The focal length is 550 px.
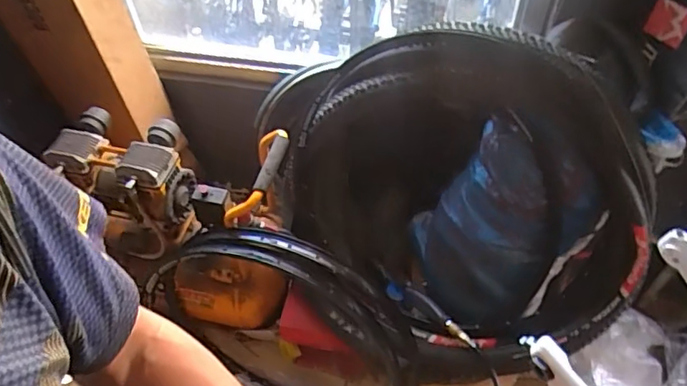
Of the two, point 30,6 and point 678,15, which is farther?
point 30,6

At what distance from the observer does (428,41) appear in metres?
0.933

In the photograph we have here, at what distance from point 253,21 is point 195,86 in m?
0.638

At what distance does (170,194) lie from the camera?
1168 mm

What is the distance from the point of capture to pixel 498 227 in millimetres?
1094

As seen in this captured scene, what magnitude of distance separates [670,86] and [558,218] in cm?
30.8

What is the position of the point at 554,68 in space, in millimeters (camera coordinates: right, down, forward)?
(344, -204, 883)

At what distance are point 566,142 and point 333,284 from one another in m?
0.488

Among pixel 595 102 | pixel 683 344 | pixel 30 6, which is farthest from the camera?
pixel 683 344

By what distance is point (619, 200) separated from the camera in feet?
3.232

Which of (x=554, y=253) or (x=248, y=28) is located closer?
(x=554, y=253)

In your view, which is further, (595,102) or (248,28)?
(248,28)

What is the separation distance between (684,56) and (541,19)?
0.294 m

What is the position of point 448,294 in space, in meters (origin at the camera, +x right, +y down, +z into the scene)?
(0.233, 0.226, 1.210)

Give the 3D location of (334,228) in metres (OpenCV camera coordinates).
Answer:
(-0.021, 0.079, 1.227)

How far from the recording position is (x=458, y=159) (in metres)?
1.426

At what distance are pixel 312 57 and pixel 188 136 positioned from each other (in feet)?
1.443

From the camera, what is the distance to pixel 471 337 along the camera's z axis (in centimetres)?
111.1

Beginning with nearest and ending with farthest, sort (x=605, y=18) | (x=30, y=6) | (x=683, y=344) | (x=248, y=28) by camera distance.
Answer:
(x=605, y=18) < (x=30, y=6) < (x=683, y=344) < (x=248, y=28)

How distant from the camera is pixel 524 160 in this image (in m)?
1.008

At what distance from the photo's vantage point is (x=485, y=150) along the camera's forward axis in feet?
3.622

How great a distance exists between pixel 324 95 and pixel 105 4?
50.5 cm

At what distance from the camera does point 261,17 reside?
1933 millimetres
